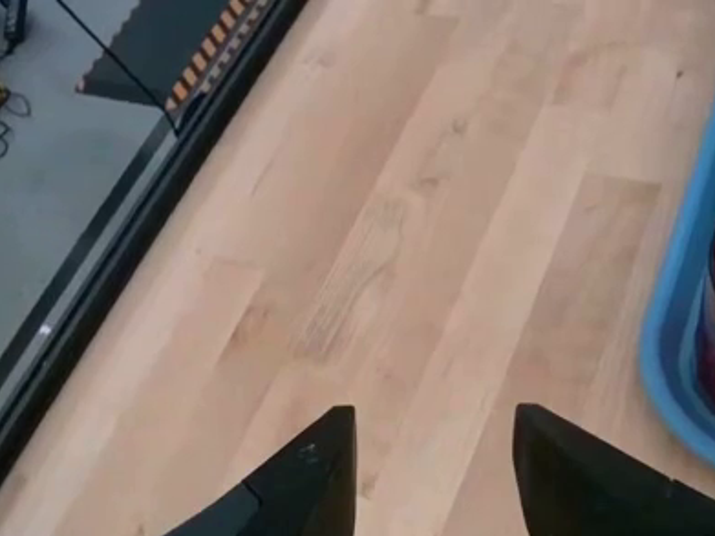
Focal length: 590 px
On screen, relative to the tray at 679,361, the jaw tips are lower.
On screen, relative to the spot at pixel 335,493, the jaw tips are higher.
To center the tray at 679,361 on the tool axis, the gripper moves 15.3 centimeters right and 6.9 centimeters down.
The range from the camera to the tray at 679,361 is 32.5 centimeters.
